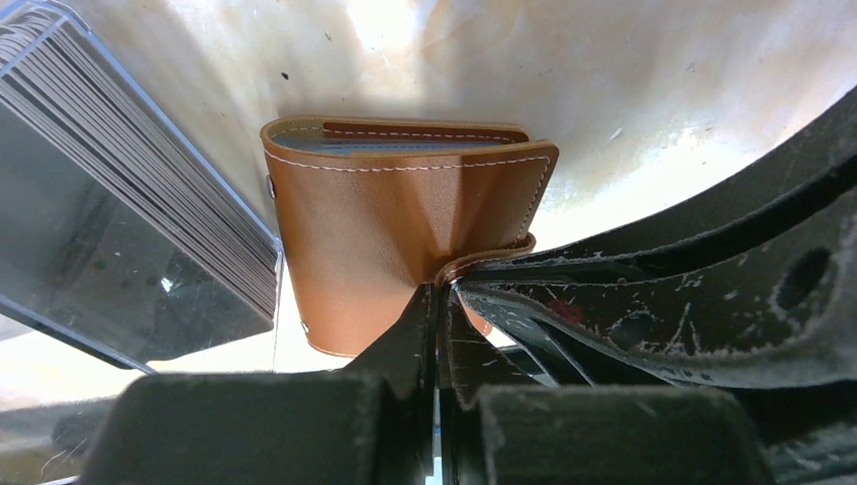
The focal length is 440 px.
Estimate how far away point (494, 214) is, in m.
0.13
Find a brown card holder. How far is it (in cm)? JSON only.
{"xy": [408, 196], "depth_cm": 12.1}
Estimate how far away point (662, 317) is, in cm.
7.1
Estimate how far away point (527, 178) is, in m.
0.13
